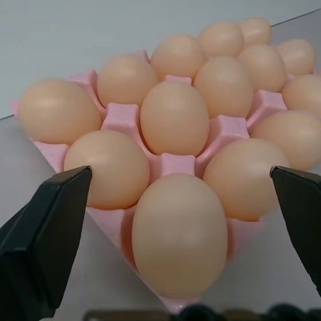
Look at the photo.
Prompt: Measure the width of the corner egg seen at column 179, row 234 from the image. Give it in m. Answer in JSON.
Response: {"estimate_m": 0.034}

